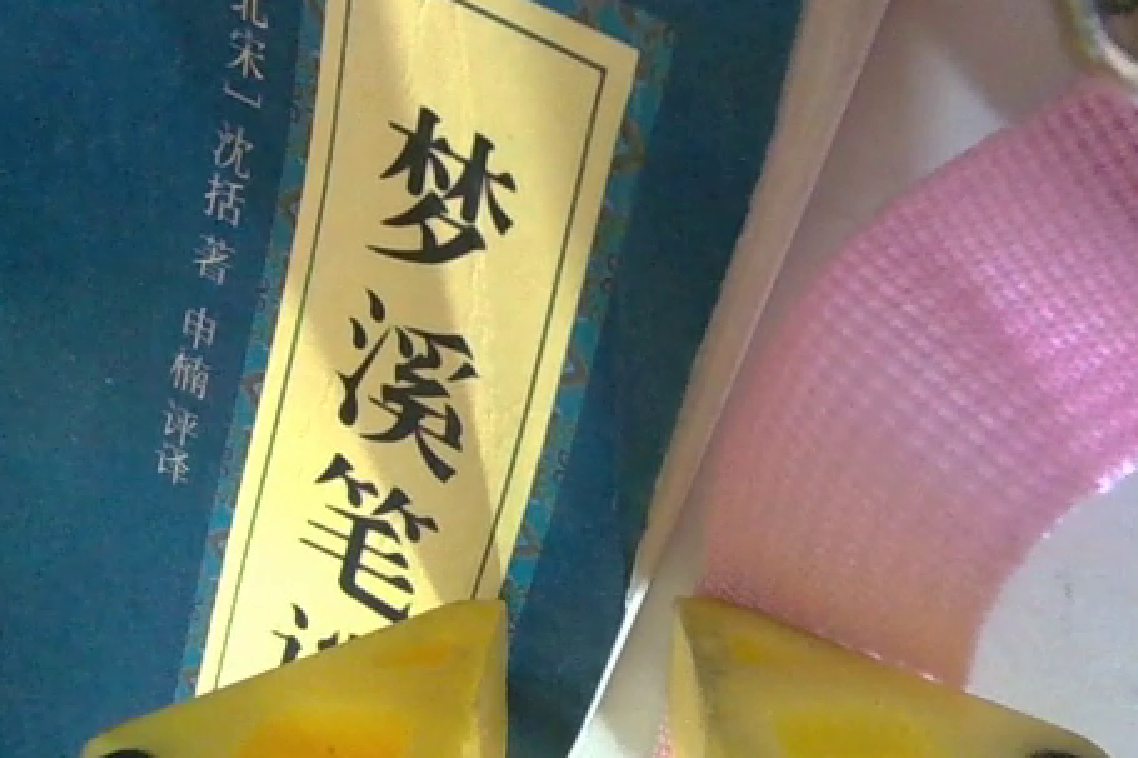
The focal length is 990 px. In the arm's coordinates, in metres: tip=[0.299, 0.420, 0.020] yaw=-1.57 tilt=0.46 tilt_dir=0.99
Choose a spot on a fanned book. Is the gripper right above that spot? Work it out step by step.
Fanned book: pixel (316, 108)
Going straight down, the gripper lands at: (594, 649)
Offset right in the image ~ -0.023 m
Offset up in the image ~ 0.050 m
Image right, in the arm's axes = (cos(yaw), sin(yaw)) = (cos(-1.57), sin(-1.57)) = (0.001, -1.000)
Image up, in the arm's axes = (-sin(yaw), cos(yaw)) = (1.000, 0.001)
Move = offset right * image right + offset up * image up = -0.023 * (0.001, -1.000) + 0.050 * (1.000, 0.001) = (0.050, 0.023) m
New position = tip + move = (0.299, 0.420) + (0.050, 0.023) = (0.349, 0.443) m
Length of the move = sqrt(0.050**2 + 0.023**2) = 0.055 m
Lined up (within 0.02 m)? 0.055 >= 0.02, so no
